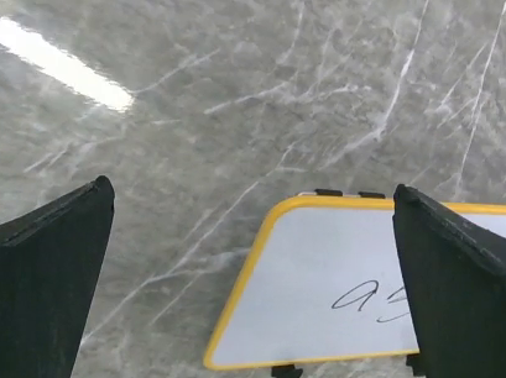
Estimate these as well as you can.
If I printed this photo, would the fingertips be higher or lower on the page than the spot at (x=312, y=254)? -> higher
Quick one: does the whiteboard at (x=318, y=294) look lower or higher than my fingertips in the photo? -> lower
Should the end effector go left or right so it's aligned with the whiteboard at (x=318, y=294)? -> right
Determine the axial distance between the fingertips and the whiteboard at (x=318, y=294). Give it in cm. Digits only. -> 5.6
